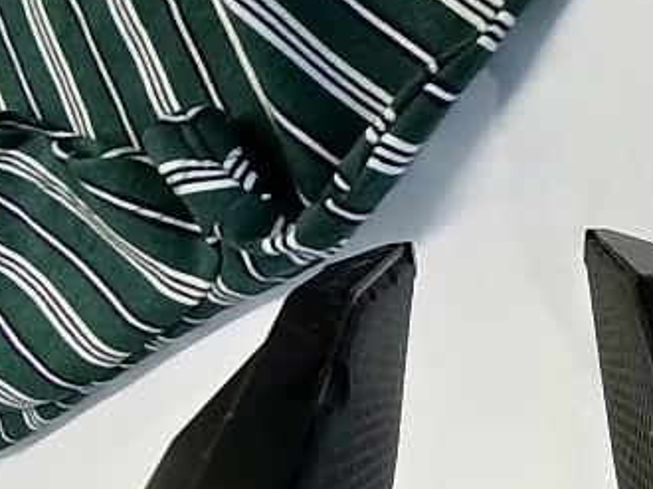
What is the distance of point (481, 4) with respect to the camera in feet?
0.506

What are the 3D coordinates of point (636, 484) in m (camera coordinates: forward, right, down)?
(0.067, 0.037, 0.029)

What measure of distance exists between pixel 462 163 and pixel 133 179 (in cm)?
11.1

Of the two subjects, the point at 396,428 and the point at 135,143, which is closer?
the point at 396,428

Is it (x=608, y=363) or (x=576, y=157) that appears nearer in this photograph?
(x=608, y=363)

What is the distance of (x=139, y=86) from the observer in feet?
0.740

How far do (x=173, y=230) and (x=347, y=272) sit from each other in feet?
0.448

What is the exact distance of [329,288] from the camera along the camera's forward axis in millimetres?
78

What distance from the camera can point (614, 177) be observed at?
0.479 ft

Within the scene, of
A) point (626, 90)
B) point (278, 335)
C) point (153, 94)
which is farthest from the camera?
point (153, 94)

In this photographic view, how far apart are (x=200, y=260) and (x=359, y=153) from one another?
0.221ft

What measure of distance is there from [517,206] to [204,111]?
0.330ft

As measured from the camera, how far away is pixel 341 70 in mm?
176

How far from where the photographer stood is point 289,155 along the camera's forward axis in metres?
0.184

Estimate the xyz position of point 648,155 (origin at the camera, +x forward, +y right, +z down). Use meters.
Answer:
(0.141, 0.082, -0.023)

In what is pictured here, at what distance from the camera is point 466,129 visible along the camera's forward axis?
16.7 centimetres

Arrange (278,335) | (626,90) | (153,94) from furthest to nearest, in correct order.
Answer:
(153,94) > (626,90) > (278,335)

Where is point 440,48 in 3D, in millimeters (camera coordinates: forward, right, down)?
(162, 31, -55)

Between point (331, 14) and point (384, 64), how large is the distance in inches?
0.83

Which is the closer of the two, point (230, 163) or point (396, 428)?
point (396, 428)

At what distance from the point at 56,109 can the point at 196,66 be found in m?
0.078

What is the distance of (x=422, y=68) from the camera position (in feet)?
0.540

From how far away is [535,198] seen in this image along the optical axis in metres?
0.158
